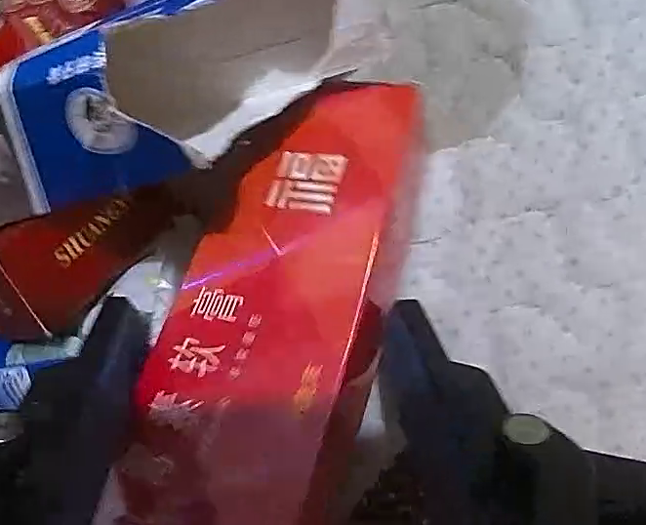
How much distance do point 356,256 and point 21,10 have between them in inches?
6.54

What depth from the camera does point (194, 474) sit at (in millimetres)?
103

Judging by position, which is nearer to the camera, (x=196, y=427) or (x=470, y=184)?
(x=196, y=427)

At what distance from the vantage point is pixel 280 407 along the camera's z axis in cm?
10.6

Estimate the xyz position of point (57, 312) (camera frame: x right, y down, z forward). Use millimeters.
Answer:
(-60, 13, 127)

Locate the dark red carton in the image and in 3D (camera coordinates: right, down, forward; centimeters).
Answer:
(36, 262), at (-6.3, 0.2, 12.2)

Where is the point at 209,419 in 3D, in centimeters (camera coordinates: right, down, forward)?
(-2.0, 3.0, 10.7)

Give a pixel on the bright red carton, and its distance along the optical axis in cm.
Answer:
[269,360], 11.1 cm

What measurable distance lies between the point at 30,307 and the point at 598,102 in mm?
148

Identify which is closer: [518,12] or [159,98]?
[159,98]

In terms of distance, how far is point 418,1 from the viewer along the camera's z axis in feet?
0.549

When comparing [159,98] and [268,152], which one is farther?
[268,152]

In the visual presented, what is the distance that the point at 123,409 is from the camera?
0.106m

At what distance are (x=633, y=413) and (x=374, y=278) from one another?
0.239 feet

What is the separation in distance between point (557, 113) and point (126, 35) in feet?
0.356

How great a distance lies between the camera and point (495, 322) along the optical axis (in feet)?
0.466

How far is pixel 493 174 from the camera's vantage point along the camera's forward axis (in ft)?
0.489

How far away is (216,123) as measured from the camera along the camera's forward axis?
114 mm

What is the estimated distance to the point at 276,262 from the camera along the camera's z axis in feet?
0.393
